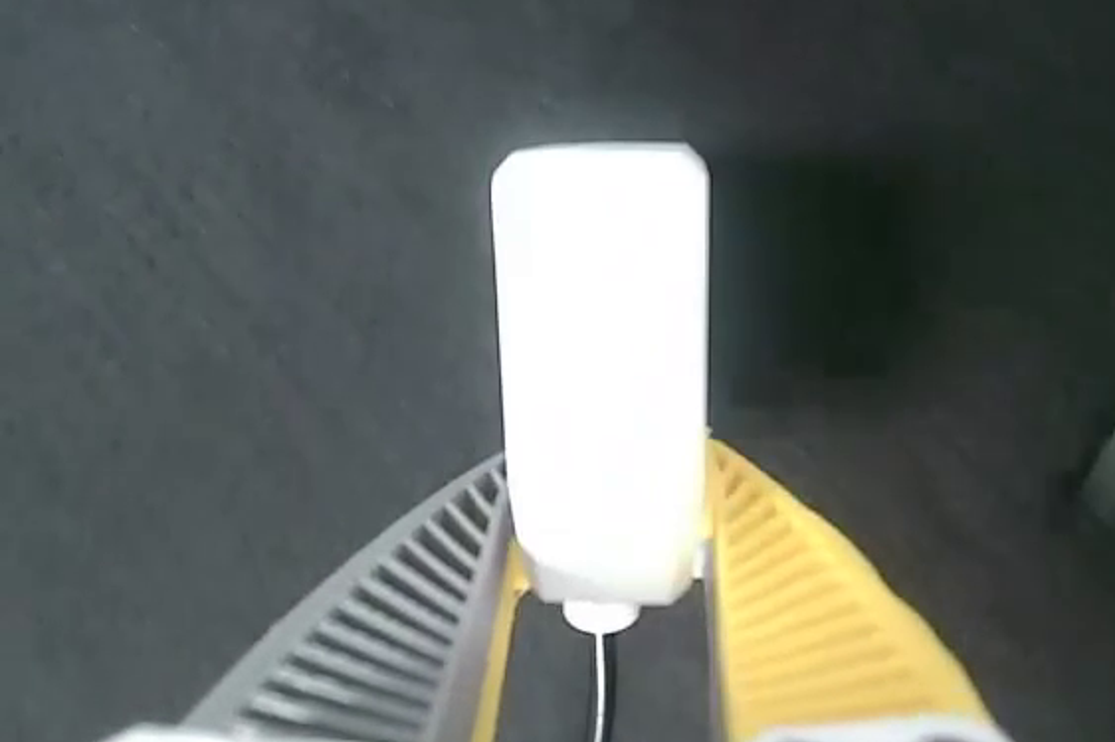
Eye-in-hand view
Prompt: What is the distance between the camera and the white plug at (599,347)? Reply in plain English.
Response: Looking through the camera, the white plug at (599,347) is about 9 cm away.

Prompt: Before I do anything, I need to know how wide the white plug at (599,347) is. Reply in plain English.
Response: For the white plug at (599,347), the width is 2 cm.

